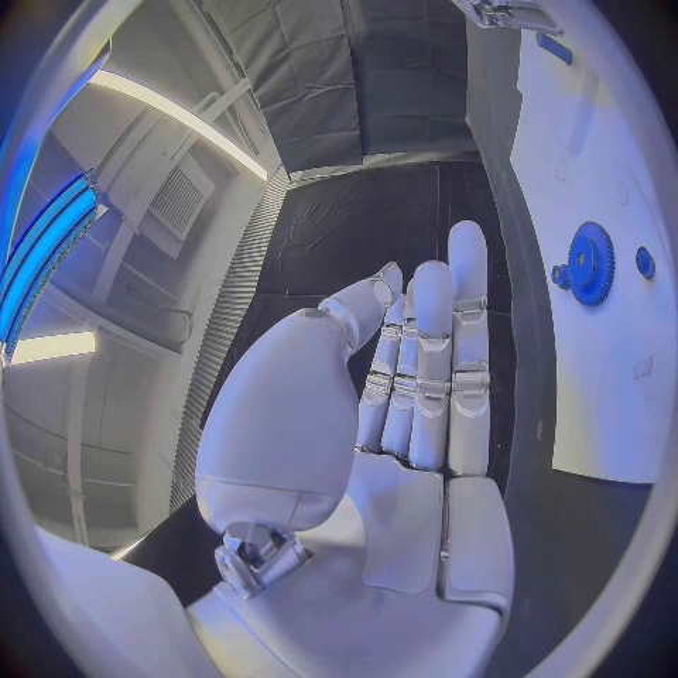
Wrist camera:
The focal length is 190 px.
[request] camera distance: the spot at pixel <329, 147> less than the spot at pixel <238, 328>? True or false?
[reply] true
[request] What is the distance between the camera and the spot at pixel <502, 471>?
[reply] Around 19.9 inches.
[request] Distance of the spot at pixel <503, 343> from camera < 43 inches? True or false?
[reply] true
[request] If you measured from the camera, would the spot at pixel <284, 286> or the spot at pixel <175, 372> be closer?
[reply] The spot at pixel <284, 286>, by the look of it.
